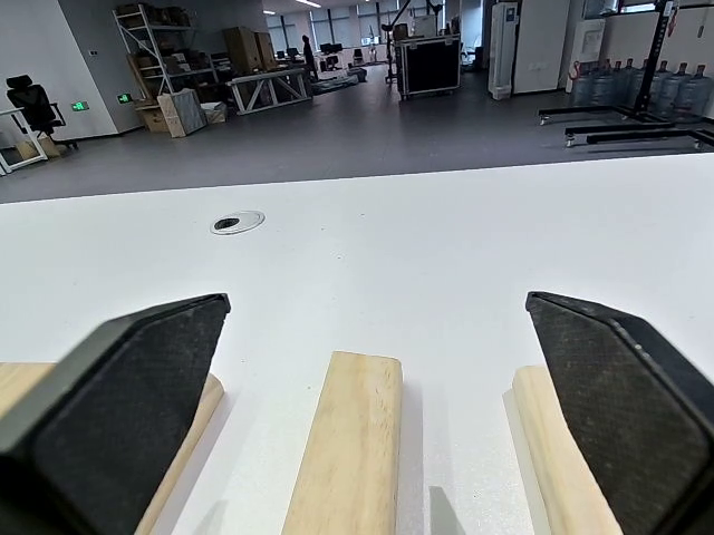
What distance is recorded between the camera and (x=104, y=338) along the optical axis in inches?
2.44

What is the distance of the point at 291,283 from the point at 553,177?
32.5 centimetres

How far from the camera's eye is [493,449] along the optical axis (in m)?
0.153

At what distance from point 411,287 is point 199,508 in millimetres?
180

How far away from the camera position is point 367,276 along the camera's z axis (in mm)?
274

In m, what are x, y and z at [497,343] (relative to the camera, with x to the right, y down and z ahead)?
(0.076, 0.035, 0.202)

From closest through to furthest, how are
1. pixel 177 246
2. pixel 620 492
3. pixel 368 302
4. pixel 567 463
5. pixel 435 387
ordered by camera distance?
pixel 620 492, pixel 567 463, pixel 435 387, pixel 368 302, pixel 177 246

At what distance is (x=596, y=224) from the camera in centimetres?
30.1

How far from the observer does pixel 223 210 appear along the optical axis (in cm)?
42.7

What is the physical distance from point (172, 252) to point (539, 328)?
0.357m

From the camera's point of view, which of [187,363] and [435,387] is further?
[435,387]

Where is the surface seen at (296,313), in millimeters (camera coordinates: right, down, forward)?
(-52, 21, 245)

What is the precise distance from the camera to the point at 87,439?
0.178 feet

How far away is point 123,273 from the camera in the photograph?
323mm

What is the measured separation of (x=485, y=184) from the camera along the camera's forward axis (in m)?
0.402

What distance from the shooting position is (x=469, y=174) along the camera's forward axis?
432 mm

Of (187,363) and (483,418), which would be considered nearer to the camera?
(187,363)

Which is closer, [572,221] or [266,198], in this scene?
[572,221]

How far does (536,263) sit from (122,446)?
0.889 ft

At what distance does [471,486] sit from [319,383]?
0.296 feet

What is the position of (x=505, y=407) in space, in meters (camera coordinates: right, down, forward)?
(0.068, 0.061, 0.168)

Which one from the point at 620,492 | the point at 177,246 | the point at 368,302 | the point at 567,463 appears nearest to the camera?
the point at 620,492

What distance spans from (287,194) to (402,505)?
0.394m
